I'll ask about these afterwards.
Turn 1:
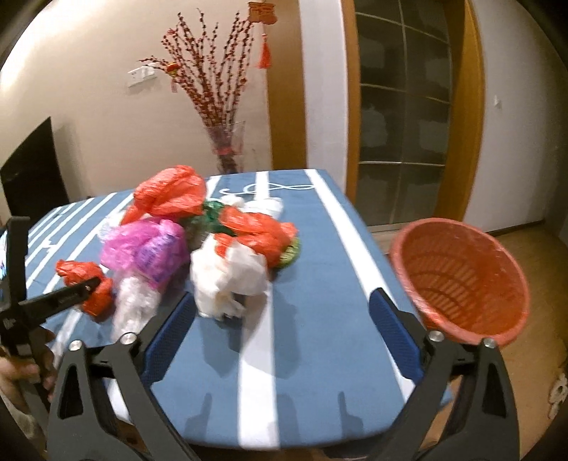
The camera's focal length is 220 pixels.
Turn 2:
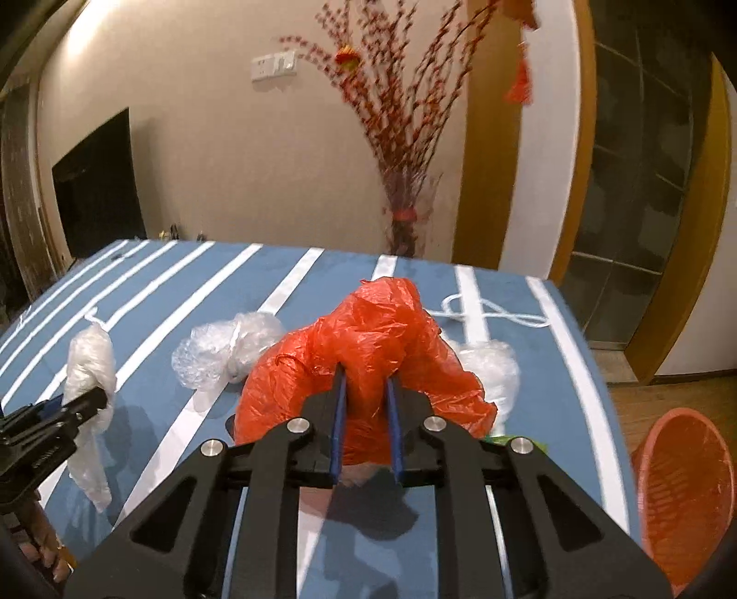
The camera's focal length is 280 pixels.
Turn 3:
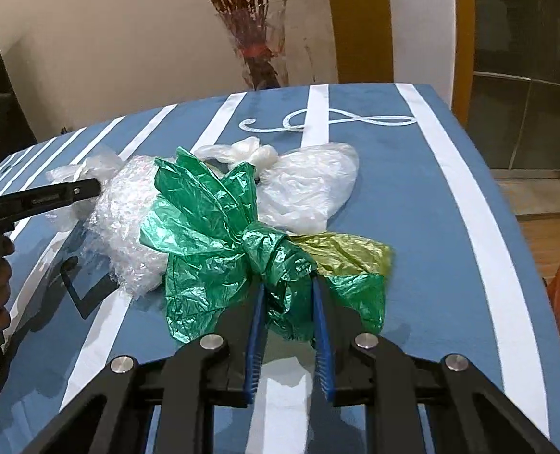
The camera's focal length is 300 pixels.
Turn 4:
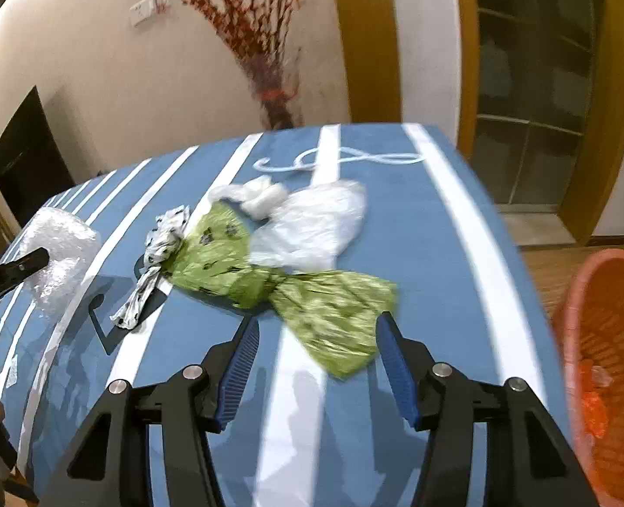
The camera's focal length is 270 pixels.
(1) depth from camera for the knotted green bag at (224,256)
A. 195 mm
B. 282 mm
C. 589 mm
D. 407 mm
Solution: A.
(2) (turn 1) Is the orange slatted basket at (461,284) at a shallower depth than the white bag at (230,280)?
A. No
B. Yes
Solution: A.
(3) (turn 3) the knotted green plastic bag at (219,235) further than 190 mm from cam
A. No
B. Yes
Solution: A.
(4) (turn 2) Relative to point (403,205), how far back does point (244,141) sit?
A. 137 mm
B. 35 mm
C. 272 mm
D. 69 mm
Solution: C.
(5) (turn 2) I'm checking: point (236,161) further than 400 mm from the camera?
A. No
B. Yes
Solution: B.
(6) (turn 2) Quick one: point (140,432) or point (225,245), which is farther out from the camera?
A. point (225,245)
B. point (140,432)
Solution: A.
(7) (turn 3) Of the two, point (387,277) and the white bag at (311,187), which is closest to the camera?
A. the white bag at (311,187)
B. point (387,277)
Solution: B.
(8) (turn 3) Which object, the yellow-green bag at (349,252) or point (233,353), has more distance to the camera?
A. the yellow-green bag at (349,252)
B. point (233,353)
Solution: A.
